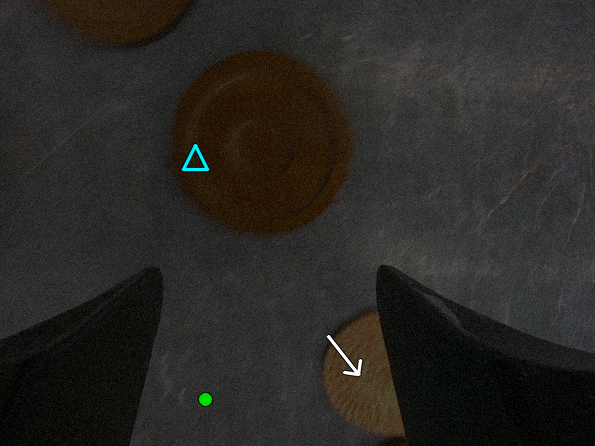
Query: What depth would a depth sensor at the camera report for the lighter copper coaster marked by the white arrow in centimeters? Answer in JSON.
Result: {"result_cm": 27.9}
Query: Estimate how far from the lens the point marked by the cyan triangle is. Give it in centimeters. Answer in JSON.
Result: {"result_cm": 24.2}
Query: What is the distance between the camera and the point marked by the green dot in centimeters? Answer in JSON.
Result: {"result_cm": 29.2}
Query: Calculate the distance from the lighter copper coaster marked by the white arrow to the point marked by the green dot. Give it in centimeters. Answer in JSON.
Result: {"result_cm": 11.3}
